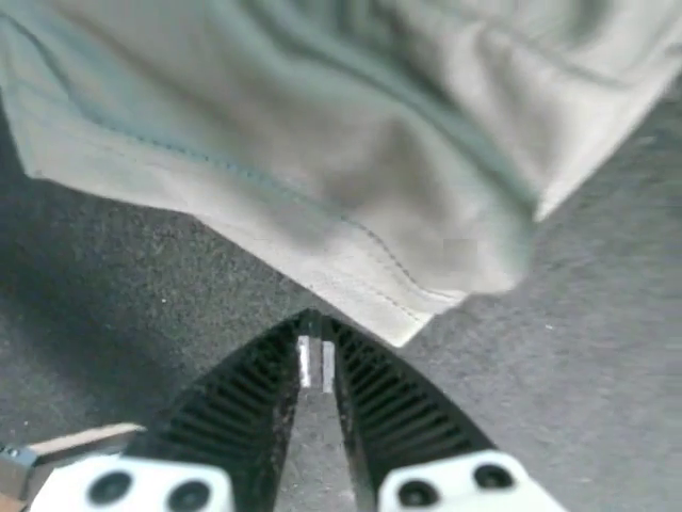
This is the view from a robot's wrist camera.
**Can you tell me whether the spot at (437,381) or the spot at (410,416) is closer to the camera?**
The spot at (410,416)

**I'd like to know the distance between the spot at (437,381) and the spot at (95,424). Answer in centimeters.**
Approx. 14.1 cm

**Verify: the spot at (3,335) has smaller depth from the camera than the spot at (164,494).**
No

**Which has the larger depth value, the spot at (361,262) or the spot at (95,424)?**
The spot at (95,424)

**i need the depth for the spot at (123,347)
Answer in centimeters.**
Approx. 17.4 cm

